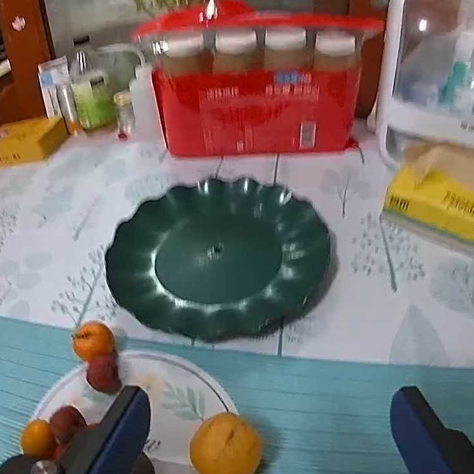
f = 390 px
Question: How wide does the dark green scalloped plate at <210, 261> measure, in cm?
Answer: 23.8

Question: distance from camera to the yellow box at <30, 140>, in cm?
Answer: 57.1

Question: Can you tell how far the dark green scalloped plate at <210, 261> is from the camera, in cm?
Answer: 41.4

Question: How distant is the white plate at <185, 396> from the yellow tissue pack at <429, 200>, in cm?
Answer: 33.4

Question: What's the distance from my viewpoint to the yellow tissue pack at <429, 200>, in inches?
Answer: 16.3

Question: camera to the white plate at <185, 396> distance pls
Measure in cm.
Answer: 31.8

